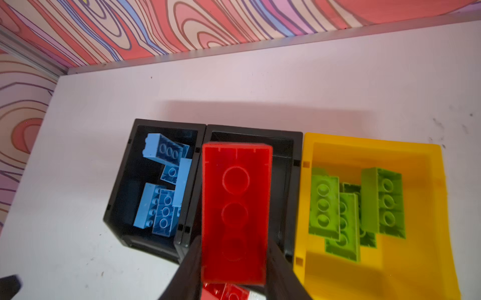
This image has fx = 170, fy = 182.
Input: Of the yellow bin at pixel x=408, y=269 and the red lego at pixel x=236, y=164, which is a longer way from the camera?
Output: It would be the yellow bin.
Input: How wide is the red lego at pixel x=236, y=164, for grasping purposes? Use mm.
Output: 31 mm, roughly.
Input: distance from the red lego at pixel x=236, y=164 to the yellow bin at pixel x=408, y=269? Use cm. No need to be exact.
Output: Around 22 cm.
